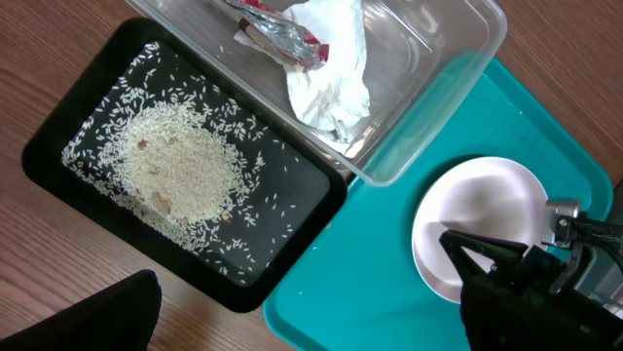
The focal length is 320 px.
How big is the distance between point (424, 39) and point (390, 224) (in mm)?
217

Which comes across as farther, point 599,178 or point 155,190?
point 599,178

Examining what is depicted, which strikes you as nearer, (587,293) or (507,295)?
(507,295)

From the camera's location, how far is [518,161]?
398 mm

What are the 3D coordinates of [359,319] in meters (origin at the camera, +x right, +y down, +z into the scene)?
(0.059, 0.180, 0.399)

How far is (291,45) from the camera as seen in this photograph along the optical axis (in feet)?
0.889

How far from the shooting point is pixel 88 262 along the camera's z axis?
34.7 cm

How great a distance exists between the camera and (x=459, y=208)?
1.292ft

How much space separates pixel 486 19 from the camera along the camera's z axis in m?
0.270

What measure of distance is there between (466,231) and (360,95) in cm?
22.2

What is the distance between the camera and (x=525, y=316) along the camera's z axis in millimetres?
69

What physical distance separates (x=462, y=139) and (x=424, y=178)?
0.066 m

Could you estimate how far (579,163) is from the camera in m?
0.406

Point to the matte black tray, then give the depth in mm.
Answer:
(58, 136), 321 mm

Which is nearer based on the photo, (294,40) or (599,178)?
(294,40)

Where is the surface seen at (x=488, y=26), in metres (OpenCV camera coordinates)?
(0.152, -0.130, 0.272)

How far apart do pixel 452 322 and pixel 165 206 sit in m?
0.389

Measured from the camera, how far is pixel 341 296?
0.391m

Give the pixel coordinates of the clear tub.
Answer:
(458,39)
